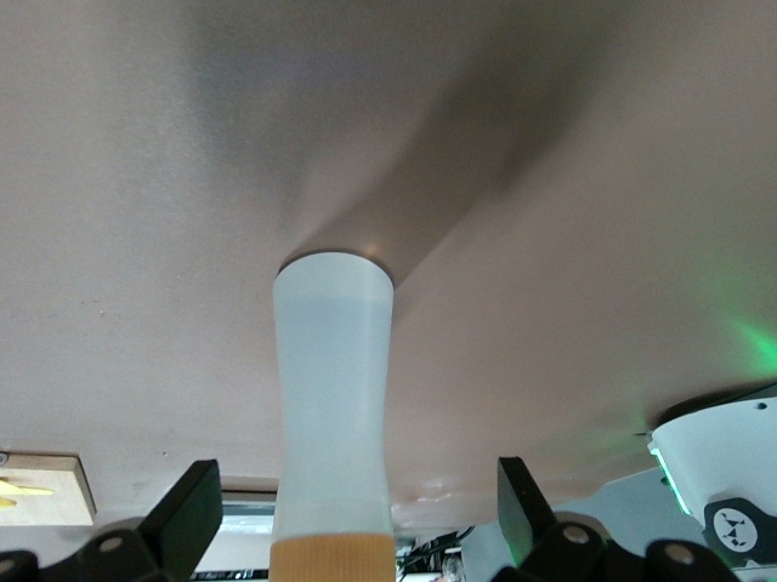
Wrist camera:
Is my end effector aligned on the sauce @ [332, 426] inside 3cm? yes
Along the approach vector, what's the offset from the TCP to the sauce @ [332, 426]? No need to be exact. approximately 5cm
